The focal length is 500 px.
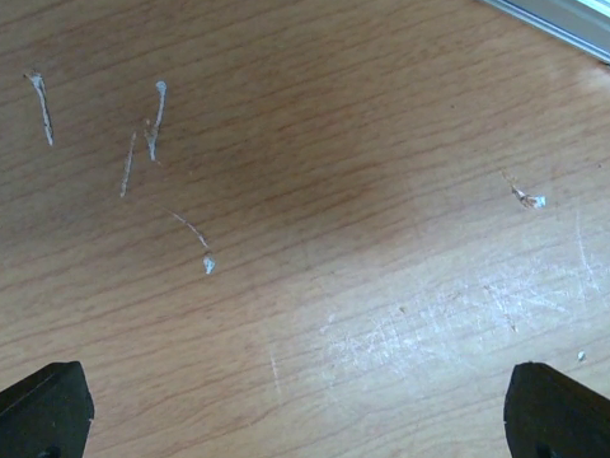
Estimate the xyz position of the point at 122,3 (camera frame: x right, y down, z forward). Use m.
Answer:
(-0.045, -0.056, 0.120)

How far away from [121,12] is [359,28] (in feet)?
0.195

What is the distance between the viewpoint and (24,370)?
0.147 meters

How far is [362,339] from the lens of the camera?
0.478ft

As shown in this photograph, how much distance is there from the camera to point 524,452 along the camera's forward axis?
9.0 cm

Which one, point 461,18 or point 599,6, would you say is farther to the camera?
point 461,18

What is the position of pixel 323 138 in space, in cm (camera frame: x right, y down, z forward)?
(0.5, -2.4, 13.0)

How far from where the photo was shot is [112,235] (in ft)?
0.447

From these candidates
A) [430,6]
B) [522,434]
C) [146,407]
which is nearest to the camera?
[522,434]

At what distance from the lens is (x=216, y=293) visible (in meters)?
0.141

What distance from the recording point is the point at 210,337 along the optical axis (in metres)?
0.145

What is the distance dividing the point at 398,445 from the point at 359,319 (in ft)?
0.146

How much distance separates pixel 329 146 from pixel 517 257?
6.1 centimetres

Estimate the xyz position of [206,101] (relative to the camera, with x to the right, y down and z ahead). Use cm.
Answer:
(-2.5, -3.3, 12.7)

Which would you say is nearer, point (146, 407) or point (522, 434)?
point (522, 434)

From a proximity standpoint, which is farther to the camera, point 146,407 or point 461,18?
point 146,407

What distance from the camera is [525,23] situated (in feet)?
0.401

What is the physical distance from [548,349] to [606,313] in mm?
19

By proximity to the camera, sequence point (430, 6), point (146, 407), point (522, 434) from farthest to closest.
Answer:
point (146, 407) → point (430, 6) → point (522, 434)

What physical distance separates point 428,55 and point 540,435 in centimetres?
8.9

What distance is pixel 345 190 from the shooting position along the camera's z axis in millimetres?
134

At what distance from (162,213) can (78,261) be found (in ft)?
0.093

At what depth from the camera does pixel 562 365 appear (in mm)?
149
